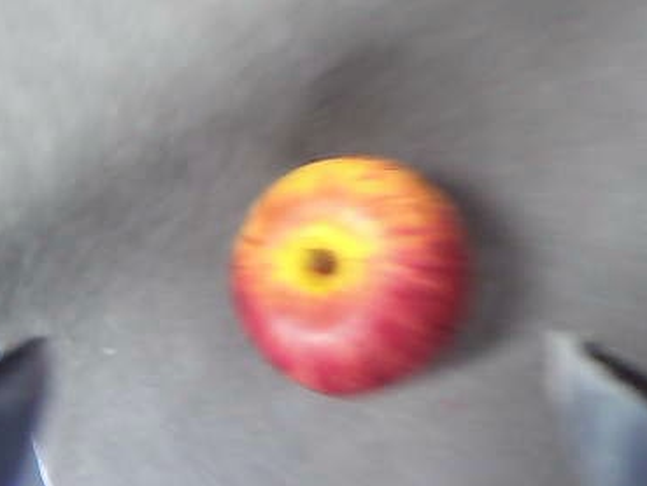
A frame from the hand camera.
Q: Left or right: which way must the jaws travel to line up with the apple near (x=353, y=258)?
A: right
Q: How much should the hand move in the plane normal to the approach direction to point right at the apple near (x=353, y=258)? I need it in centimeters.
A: 1.2 cm to the right, 2.6 cm down
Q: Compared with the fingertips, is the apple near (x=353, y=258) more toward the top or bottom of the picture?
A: top
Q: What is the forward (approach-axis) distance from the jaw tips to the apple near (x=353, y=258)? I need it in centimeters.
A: around 9.5 cm
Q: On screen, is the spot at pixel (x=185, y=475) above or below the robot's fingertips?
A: below
